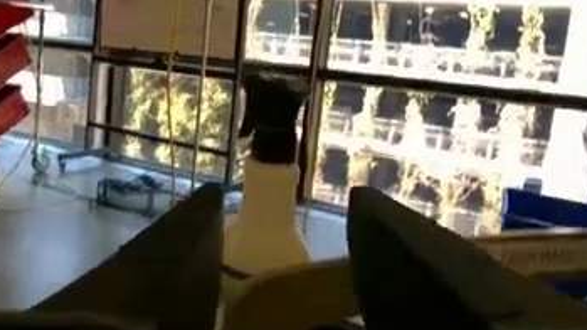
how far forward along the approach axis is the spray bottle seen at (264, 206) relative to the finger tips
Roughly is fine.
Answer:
25 centimeters
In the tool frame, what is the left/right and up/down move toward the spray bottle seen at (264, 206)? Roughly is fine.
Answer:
right by 1 centimeter, then down by 14 centimeters
